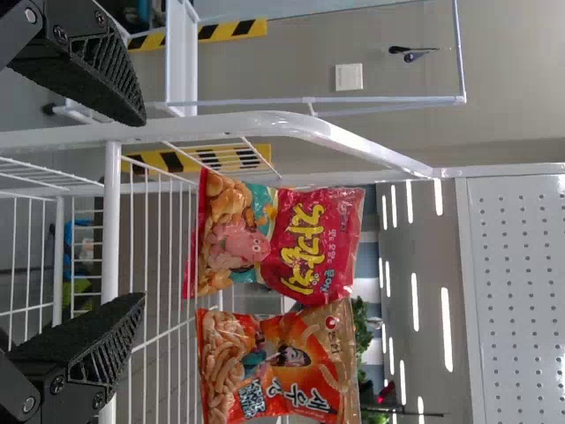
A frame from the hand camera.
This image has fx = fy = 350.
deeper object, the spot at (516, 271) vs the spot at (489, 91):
the spot at (489, 91)
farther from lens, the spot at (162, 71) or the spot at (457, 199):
the spot at (162, 71)
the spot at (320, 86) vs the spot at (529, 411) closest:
the spot at (529, 411)
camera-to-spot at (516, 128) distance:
1.41 m
